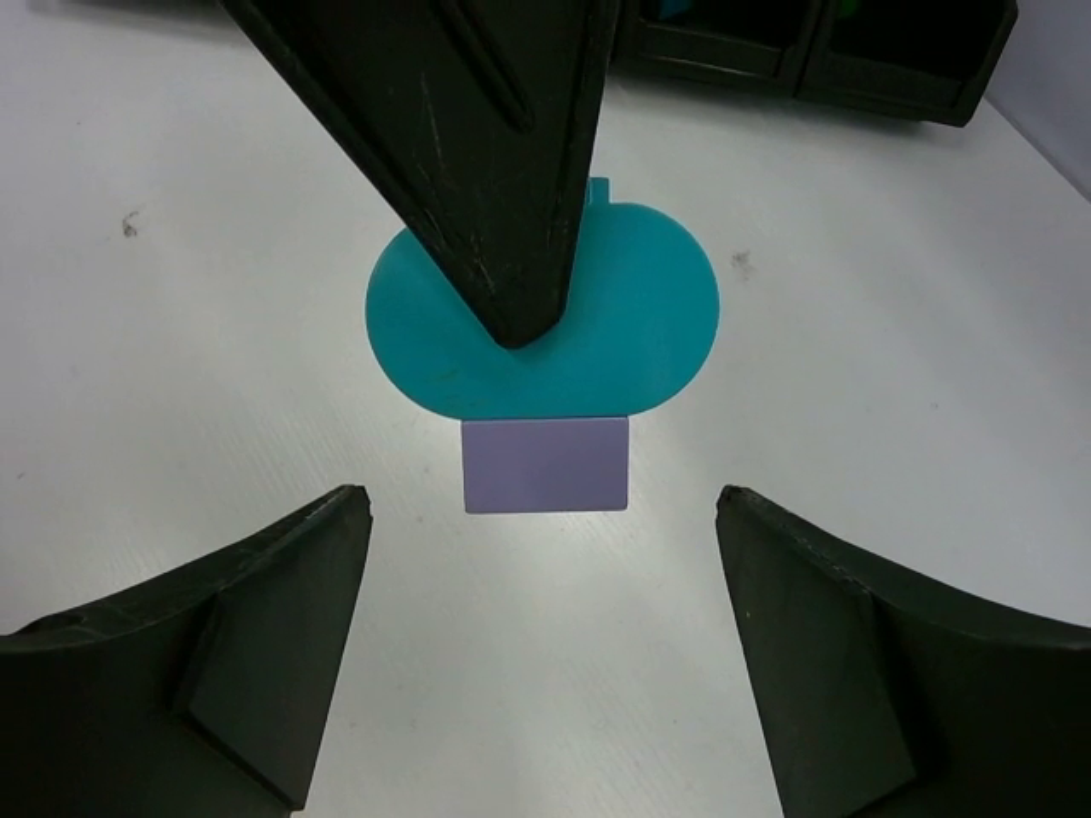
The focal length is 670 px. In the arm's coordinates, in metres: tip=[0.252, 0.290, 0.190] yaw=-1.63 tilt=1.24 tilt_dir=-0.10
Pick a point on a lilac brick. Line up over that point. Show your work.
Lilac brick: at (524, 467)
Going straight down, the gripper lands at: (539, 500)
Offset right in the picture ≈ -0.006 m
Offset up in the picture ≈ 0.000 m
Picture right, in the arm's axes = (cos(yaw), sin(yaw)) = (cos(-1.63), sin(-1.63)) = (-0.059, -0.998)
Picture up, in the arm's axes = (-sin(yaw), cos(yaw)) = (0.998, -0.059)
Move = offset right * picture right + offset up * picture up = -0.006 * (-0.059, -0.998) + 0.000 * (0.998, -0.059) = (0.000, 0.006) m
Goal = tip + move = (0.252, 0.290) + (0.000, 0.006) = (0.252, 0.296) m
Length of the move = sqrt(0.000^2 + 0.006^2) = 0.006 m
Lined up already (within 0.02 m)? 0.006 < 0.02, so yes
